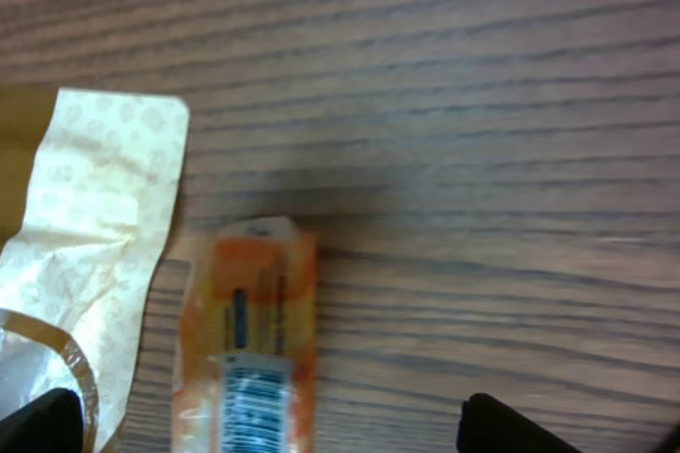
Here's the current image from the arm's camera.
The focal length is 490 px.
To spot the beige pouch near the end of an edge-to-edge sweep of the photo, should the sweep begin at the right or left edge?
Answer:
Right.
Compared with the left side of the image, does the right side show less or more of the beige pouch?
Answer:
Less.
